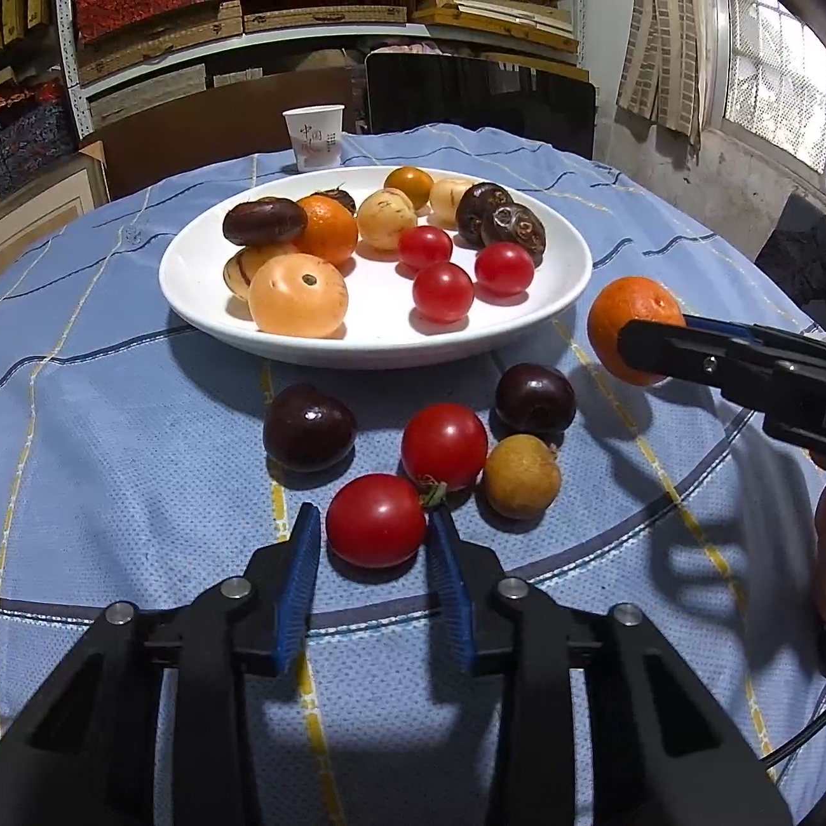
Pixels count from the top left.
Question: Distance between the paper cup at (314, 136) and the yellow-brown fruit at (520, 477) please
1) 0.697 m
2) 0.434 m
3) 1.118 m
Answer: 2

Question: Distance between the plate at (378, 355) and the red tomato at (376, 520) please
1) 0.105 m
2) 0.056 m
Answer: 2

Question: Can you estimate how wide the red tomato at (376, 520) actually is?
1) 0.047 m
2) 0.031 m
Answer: 2

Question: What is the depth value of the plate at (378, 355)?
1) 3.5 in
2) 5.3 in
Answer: 2

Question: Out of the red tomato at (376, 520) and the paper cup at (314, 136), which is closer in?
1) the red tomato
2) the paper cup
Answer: 1

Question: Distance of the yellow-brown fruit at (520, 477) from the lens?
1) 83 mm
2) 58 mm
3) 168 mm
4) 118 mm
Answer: 4

